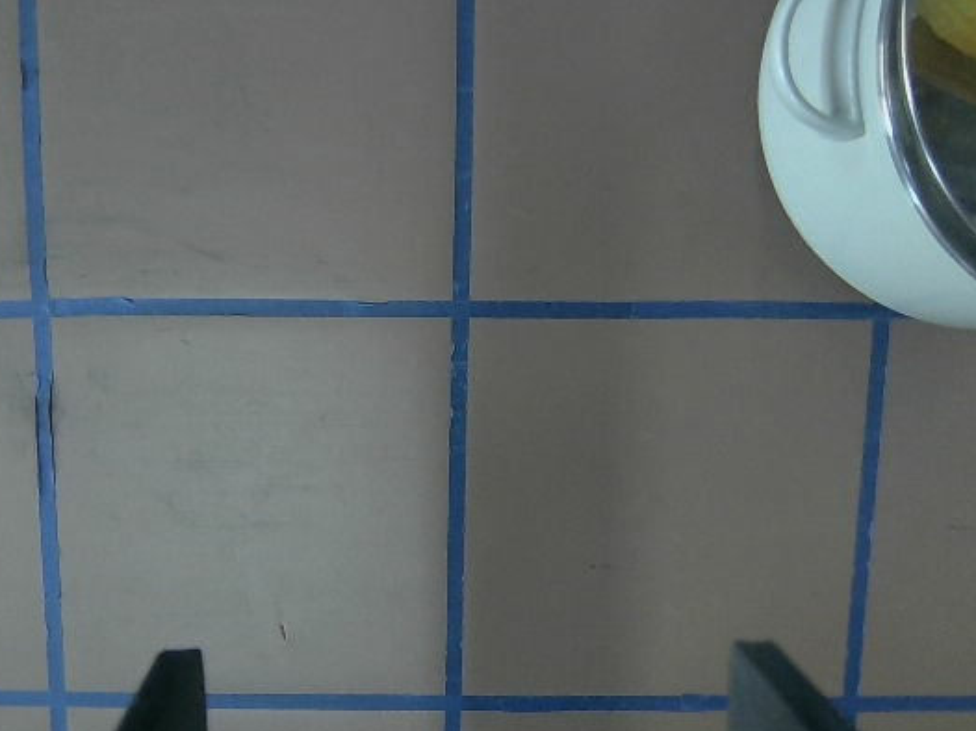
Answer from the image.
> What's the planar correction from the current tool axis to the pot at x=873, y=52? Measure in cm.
right 18.2 cm and up 16.1 cm
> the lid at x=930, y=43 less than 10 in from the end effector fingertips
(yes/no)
no
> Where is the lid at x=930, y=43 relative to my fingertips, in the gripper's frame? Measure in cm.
right 25.1 cm, up 18.3 cm and forward 27.7 cm
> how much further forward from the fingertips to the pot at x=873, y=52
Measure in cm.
around 20.3 cm
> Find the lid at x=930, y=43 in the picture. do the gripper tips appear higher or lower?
lower
